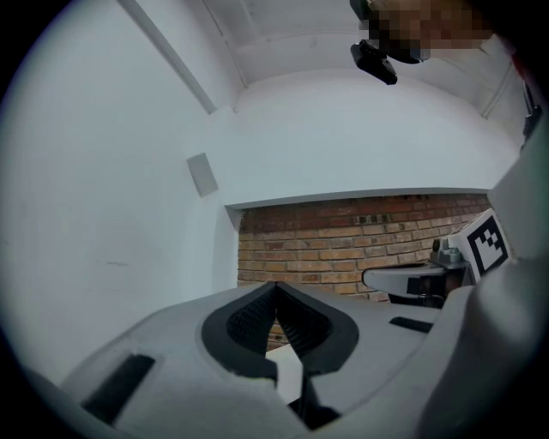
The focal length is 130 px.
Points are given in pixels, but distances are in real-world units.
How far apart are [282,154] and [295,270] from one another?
0.65m

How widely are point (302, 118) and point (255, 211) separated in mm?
715

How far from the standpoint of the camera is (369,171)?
538 mm

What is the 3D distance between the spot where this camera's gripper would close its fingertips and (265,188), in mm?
593

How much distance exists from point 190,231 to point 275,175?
0.55 meters

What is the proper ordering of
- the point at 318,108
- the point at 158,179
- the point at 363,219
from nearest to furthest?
the point at 158,179
the point at 363,219
the point at 318,108

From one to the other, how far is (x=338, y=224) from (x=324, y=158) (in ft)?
1.19

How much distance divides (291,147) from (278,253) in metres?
0.62

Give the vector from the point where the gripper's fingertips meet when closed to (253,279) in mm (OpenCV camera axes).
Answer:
(-130, 301, 588)

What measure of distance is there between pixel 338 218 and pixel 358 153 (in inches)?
14.47

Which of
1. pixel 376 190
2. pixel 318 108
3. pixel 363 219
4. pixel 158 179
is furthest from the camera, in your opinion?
pixel 318 108

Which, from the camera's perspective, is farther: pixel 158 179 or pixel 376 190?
pixel 376 190

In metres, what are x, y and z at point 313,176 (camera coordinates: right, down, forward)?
(0.193, -0.207, 0.608)

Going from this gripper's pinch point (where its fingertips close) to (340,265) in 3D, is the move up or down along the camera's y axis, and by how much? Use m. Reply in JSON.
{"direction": "down", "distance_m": 0.190}

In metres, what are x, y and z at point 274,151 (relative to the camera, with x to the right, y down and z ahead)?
(0.002, -0.394, 0.714)

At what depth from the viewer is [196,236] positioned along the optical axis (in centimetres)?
63.8

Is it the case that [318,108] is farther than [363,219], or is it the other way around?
[318,108]

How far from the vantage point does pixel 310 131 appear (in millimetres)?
695

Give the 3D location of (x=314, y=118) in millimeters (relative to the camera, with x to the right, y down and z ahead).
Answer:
(267, -667, 723)

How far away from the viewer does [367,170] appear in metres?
0.54

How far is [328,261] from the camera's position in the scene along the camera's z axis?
0.62 m

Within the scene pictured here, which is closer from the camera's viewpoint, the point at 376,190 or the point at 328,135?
the point at 376,190

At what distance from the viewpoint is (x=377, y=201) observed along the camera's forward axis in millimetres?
628

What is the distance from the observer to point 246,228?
804 millimetres

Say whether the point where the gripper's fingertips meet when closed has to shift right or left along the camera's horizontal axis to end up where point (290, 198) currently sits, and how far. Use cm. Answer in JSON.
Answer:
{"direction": "right", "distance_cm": 7.0}

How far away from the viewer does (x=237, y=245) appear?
77.7 cm

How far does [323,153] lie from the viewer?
628 mm
